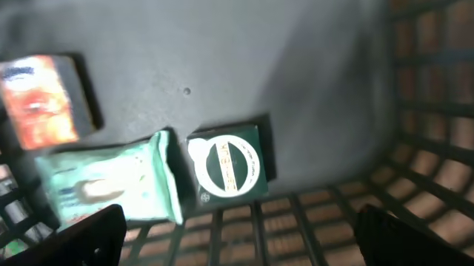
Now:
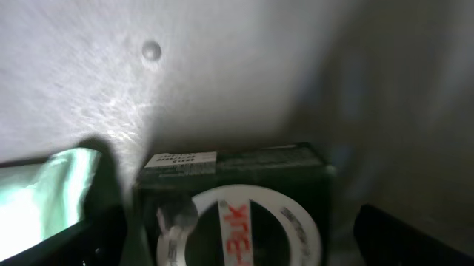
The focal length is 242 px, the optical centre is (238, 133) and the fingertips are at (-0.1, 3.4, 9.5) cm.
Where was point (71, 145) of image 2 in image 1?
[159, 130]
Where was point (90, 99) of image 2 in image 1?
[164, 113]
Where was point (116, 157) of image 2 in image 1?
[175, 135]
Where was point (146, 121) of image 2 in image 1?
[186, 119]
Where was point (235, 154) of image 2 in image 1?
[222, 127]
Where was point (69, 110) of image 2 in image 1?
[156, 118]
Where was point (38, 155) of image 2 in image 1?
[145, 137]
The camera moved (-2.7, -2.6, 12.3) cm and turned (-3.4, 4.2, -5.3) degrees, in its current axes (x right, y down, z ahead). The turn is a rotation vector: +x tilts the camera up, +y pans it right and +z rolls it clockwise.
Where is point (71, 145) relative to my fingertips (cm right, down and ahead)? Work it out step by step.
In image 1: (159, 130)
Lens distortion: small
With the camera's turn undone = (159, 130) rotated by (3.4, -4.2, 5.3) degrees = (140, 107)
Disparity in x = 140 - 71 = 69 px
Pixels from centre = 140 - 238 = -98 px
Depth = (focal length × move right - pixels from centre × move ahead) / disparity = (242 × (-2.7) - (-98) × 12.3) / 69 = (-653.4 - (-1205.4)) / 69 = 552 / 69 = 8.0 cm
Right of the camera = (x - centre x) × depth / focal length = (71 - 238) × 8.0 / 242 = -5.5 cm
Down from the camera = (y - centre y) × depth / focal length = (145 - 133) × 8.0 / 242 = 0.4 cm
Offset = (right, down, depth) - fingertips = (-5.5, 0.4, 8.0) - (-0.1, 3.4, 9.5) = (-5.4, -3.0, -1.5) cm
Between the fingers? no
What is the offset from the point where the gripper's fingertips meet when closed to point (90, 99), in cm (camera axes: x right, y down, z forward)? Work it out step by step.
In image 1: (164, 113)
Lens distortion: small
With the camera's turn undone = (164, 113) rotated by (3.4, -4.2, 5.3) degrees = (146, 90)
Disparity in x = 146 - 90 = 56 px
Pixels from centre = 146 - 238 = -92 px
Depth = (focal length × move right - pixels from centre × move ahead) / disparity = (242 × (-2.7) - (-92) × 12.3) / 56 = (-653.4 - (-1131.6)) / 56 = 478.2 / 56 = 8.5 cm
Right of the camera = (x - centre x) × depth / focal length = (90 - 238) × 8.5 / 242 = -5.2 cm
Down from the camera = (y - centre y) × depth / focal length = (99 - 133) × 8.5 / 242 = -1.2 cm
Offset = (right, down, depth) - fingertips = (-5.2, -1.2, 8.5) - (-0.1, 3.4, 9.5) = (-5.1, -4.6, -1.0) cm
Between the fingers? no
